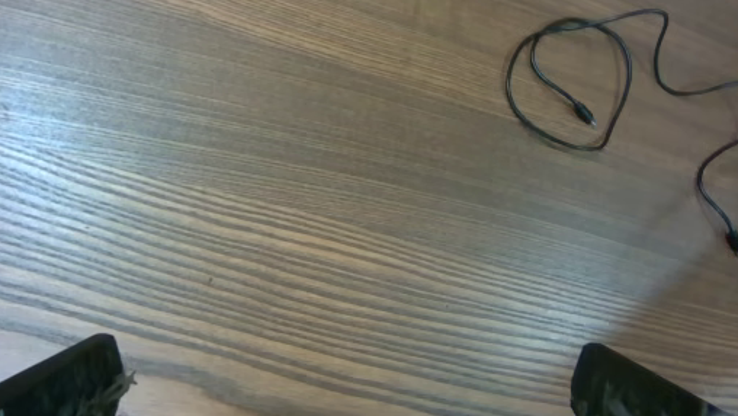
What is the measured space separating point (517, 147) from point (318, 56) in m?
0.18

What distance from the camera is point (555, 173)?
1.329ft

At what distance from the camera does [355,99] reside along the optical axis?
1.184 ft

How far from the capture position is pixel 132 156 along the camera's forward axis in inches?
12.18

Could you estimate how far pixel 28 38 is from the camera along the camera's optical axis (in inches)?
11.78

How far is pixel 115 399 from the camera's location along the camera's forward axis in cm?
9.3

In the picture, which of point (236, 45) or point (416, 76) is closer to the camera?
point (236, 45)

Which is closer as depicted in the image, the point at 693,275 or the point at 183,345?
the point at 183,345

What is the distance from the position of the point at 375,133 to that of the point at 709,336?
0.35 meters

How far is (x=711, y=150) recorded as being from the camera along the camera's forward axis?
460 millimetres

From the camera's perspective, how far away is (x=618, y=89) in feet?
1.43

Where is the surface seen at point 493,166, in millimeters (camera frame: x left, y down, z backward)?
(-101, -34, -388)

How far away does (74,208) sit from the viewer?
0.970ft

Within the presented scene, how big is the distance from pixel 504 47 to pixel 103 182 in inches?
13.11

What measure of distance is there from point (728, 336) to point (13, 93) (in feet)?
1.99

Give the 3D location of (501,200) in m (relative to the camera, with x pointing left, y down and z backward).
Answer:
(-0.108, -0.007, -0.386)

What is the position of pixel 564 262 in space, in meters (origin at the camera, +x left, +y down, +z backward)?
(-0.162, 0.045, -0.396)

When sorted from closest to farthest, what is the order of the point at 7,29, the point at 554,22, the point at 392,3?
the point at 7,29
the point at 392,3
the point at 554,22

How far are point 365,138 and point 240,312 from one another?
0.15 metres

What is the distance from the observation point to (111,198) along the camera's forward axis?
30.3 cm

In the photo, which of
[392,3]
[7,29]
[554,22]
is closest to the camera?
[7,29]

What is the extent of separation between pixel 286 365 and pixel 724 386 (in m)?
0.39

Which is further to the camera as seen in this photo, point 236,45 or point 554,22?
point 554,22
